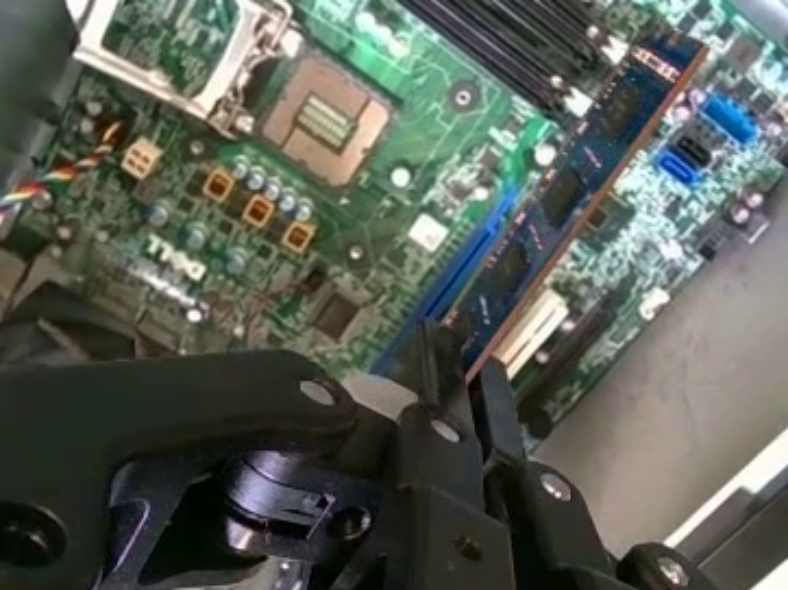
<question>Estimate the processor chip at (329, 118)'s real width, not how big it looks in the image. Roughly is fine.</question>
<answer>4 centimeters.</answer>
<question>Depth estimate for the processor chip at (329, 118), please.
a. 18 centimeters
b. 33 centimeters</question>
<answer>b</answer>
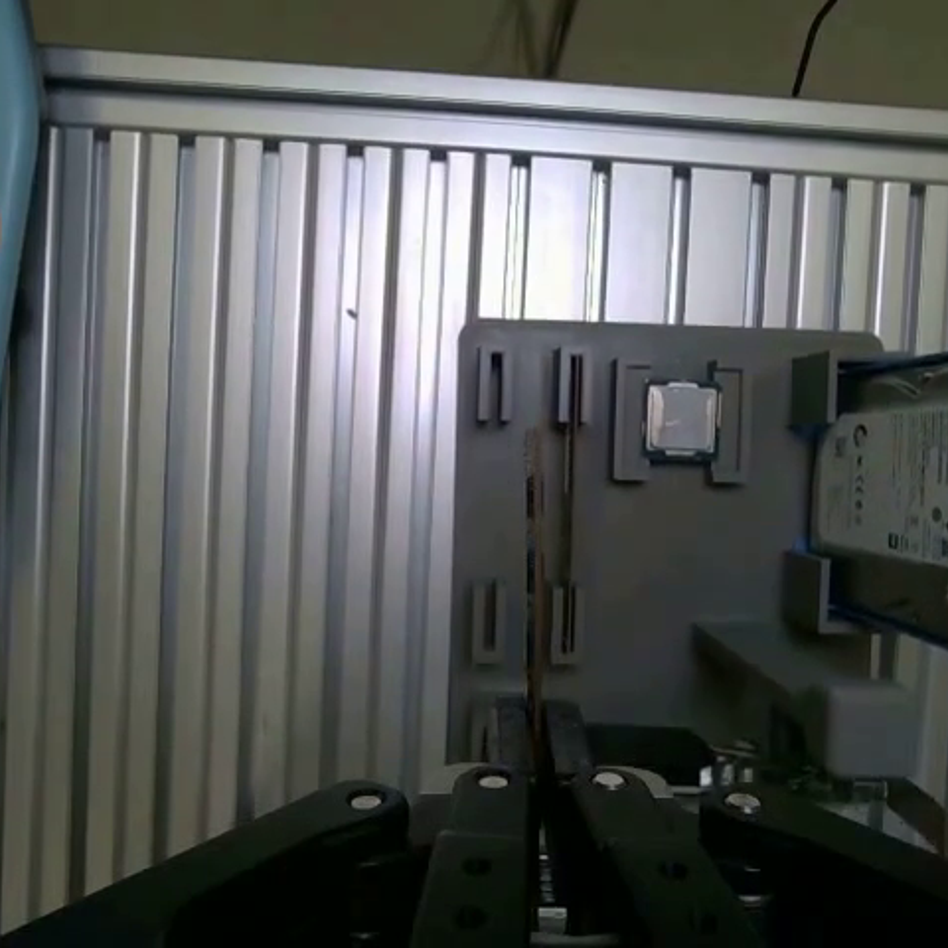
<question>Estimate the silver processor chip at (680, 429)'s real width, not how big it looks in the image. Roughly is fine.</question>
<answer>3 centimeters.</answer>
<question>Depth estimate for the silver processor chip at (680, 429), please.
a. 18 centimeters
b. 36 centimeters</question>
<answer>b</answer>
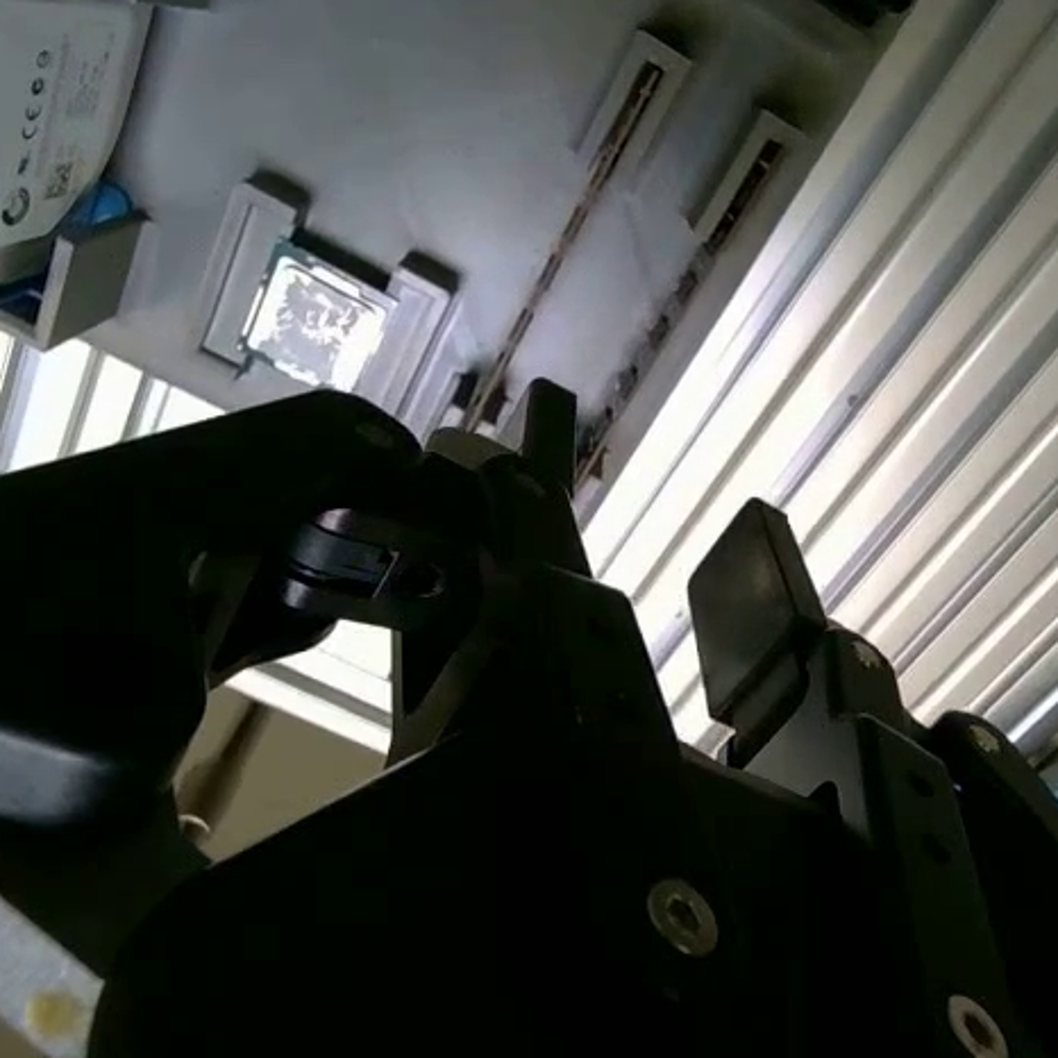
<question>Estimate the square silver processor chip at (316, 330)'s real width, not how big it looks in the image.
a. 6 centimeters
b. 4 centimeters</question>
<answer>b</answer>
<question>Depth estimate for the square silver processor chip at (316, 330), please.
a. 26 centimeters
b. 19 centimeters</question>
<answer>a</answer>
